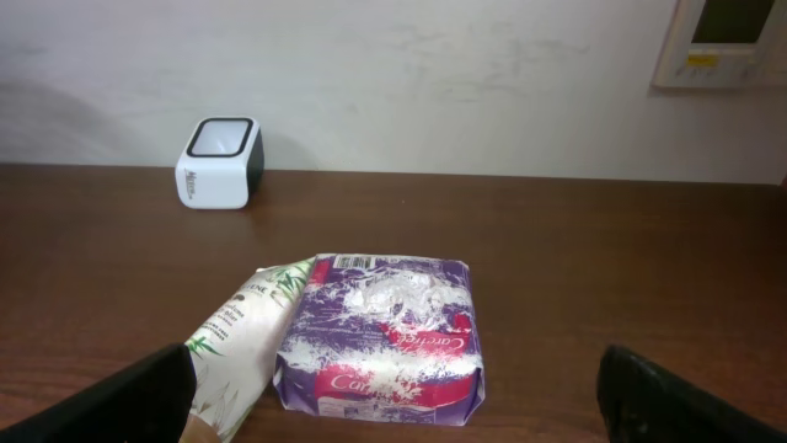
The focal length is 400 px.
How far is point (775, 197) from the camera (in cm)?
57.6
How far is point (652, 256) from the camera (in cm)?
44.1
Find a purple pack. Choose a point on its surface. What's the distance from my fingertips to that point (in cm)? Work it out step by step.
Where the fingertips would meet: pixel (389, 366), depth ≈ 9.5 cm
Purple pack: pixel (378, 358), depth ≈ 24.1 cm
Forward = object depth - fingertip depth = 24.1 - 9.5 = 14.6 cm
Right of the fingertips ≈ -0.7 cm
Down from the fingertips ≈ 4.9 cm
Straight-line distance = √(forward² + right² + down²) = √(14.6² + (-0.7)² + 4.9²) = 15.4 cm
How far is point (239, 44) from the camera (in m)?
0.55
